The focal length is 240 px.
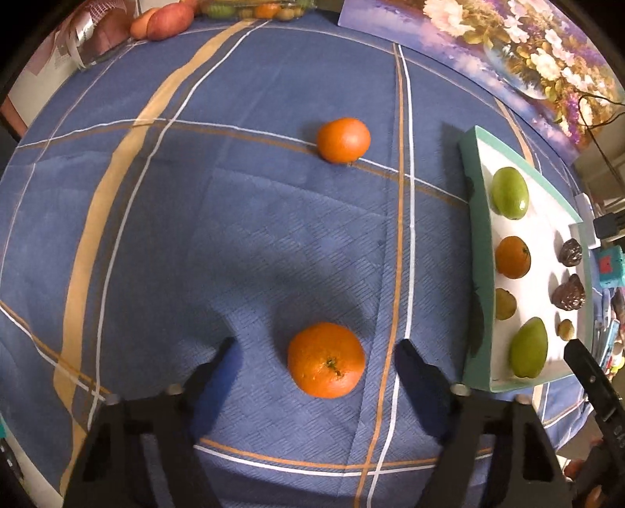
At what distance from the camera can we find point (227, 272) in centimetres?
13.1

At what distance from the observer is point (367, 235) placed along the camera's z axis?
0.489ft

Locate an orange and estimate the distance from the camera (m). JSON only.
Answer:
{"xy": [326, 360], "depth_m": 0.104}

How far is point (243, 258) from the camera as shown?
134 mm

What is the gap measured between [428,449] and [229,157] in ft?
0.831

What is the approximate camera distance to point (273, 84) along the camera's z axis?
16.2 cm

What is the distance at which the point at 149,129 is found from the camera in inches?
5.38

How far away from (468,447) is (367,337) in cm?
9.5

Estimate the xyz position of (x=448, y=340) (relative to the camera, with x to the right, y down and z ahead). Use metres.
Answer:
(0.092, 0.046, 0.145)

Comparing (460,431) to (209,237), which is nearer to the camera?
(460,431)

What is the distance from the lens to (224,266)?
13.1 cm

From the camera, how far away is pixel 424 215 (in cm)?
16.0

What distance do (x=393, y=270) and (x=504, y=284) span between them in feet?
0.377

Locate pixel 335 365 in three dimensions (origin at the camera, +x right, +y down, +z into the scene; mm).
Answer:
(9, 41, 103)

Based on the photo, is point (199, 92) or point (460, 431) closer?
point (460, 431)

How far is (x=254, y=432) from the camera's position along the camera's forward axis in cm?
11.6

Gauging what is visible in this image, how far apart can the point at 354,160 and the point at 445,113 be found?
161 mm

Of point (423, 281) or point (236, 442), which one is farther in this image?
point (423, 281)
